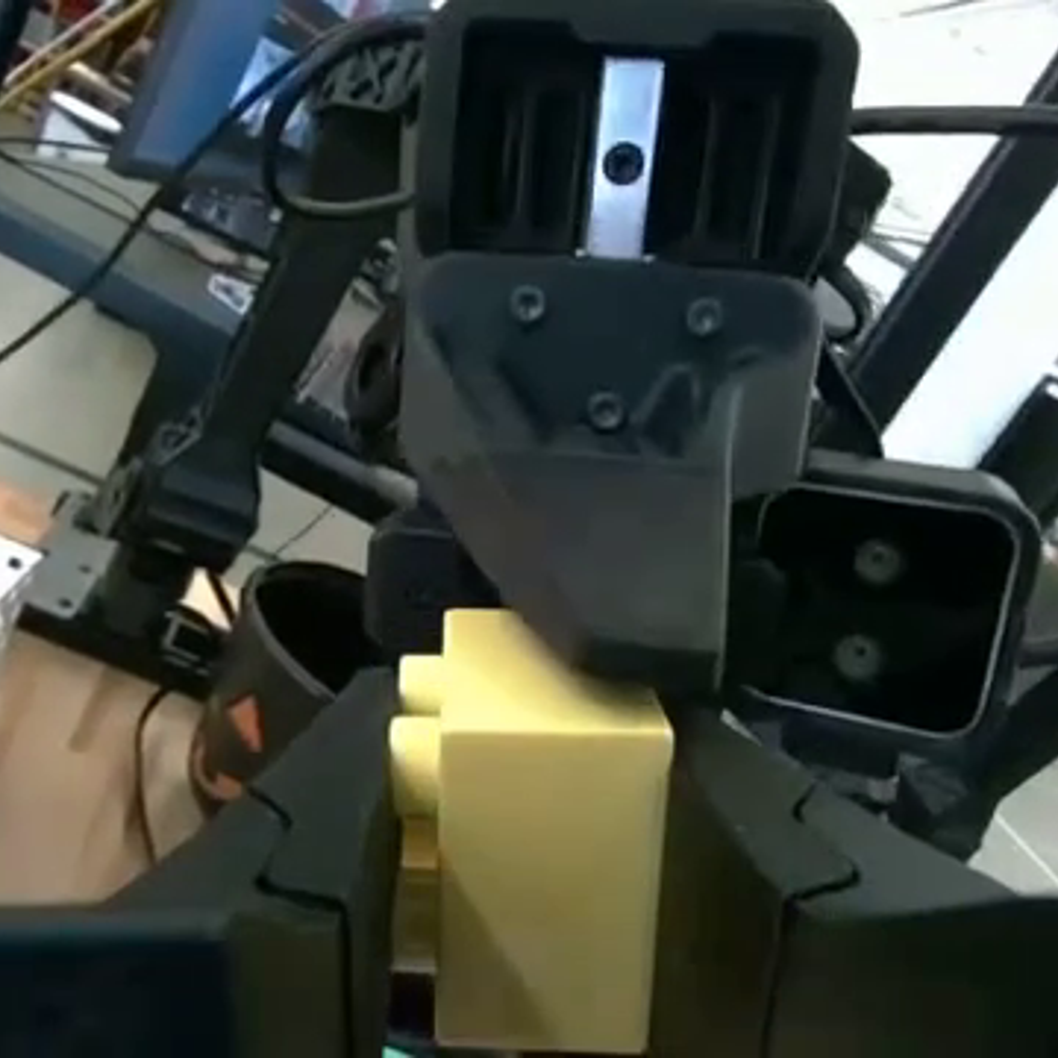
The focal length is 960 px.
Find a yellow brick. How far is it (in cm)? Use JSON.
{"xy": [539, 794], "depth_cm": 8.2}
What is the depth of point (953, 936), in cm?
4.5
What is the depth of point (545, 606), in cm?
8.9
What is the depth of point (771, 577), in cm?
17.8
